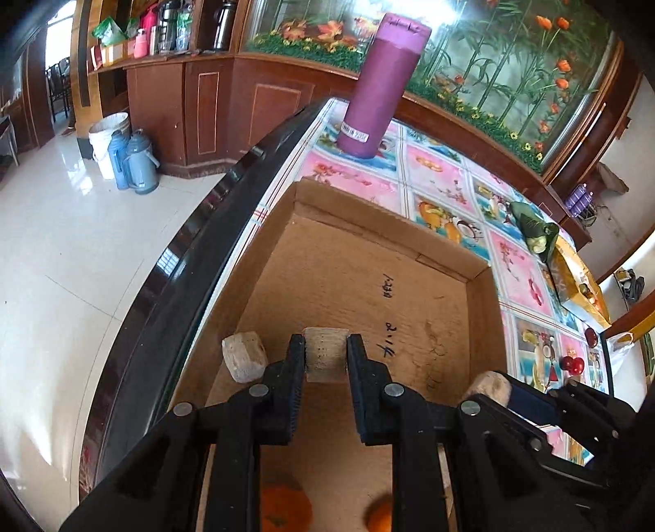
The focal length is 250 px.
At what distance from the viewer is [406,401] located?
0.072 meters

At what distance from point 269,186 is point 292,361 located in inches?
7.40

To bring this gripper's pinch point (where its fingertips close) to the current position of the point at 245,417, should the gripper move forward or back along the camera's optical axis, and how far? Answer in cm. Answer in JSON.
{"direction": "back", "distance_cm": 6.5}

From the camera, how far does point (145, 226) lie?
1006 millimetres

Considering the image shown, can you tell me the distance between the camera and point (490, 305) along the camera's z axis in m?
0.195

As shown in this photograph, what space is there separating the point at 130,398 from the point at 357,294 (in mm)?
183

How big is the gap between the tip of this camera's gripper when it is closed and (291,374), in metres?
0.043

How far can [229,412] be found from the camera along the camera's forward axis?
6.8cm

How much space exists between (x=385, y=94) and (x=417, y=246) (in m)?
0.202

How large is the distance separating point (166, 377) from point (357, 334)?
122 mm

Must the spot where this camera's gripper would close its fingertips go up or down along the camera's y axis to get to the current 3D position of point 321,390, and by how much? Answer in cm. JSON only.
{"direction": "down", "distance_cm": 3.7}

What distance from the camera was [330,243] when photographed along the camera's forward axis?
0.213m

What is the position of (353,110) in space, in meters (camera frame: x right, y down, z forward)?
(0.036, -0.218, 0.280)

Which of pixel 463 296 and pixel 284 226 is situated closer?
pixel 284 226

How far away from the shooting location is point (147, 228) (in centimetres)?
100.9

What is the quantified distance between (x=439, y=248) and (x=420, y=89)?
44.38 inches

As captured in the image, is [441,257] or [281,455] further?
[441,257]

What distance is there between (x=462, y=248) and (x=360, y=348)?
16.4 centimetres

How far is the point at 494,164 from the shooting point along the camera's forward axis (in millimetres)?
1020

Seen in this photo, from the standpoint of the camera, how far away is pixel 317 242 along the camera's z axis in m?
0.210

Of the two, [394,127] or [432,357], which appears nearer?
[432,357]

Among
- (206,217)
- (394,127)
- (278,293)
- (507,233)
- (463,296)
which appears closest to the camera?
(278,293)

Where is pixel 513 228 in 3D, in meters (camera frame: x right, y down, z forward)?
(0.353, -0.090, 0.374)

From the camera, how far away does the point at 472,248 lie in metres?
0.286

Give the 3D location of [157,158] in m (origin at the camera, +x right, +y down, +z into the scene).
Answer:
(-0.981, -0.678, 1.104)

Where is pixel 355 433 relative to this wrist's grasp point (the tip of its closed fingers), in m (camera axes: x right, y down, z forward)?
(0.019, 0.064, 0.005)

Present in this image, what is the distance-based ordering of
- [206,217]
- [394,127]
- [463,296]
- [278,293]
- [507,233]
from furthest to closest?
[394,127] → [507,233] → [463,296] → [206,217] → [278,293]
